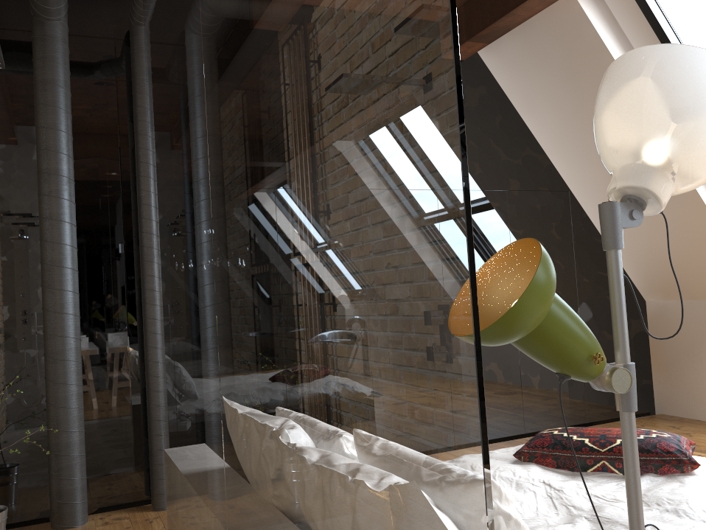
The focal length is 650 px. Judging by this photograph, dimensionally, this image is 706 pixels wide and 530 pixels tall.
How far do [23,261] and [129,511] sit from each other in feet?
5.37

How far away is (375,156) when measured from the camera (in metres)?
0.99

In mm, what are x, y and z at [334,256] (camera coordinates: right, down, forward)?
(-32, -16, 1150)

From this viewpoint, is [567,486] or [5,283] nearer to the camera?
[567,486]

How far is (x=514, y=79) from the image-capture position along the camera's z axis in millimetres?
5288

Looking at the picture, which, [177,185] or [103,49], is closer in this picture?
[177,185]

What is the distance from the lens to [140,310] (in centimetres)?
416

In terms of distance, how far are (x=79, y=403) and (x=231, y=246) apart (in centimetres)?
245

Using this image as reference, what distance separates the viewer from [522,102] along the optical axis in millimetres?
5394

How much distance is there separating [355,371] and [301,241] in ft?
1.08

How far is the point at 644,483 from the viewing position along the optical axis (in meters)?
2.65

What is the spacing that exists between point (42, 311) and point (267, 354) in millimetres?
2759

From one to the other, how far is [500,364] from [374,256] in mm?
4476

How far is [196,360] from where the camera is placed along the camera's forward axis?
2397mm

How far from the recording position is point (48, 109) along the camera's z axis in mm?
3780

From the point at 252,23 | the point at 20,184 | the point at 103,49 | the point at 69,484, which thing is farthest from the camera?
the point at 103,49

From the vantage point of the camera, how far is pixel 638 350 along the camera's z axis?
231 inches

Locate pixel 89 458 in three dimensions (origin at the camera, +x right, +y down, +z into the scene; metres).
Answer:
(-1.61, 1.18, 3.98)

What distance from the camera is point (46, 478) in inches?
153

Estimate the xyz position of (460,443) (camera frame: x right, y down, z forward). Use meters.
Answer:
(0.13, 0.22, 0.81)

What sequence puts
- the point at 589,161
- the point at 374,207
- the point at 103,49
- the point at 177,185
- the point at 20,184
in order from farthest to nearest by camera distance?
the point at 589,161 → the point at 103,49 → the point at 20,184 → the point at 177,185 → the point at 374,207

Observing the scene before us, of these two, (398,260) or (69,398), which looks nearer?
(398,260)

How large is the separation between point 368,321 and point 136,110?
3445 mm
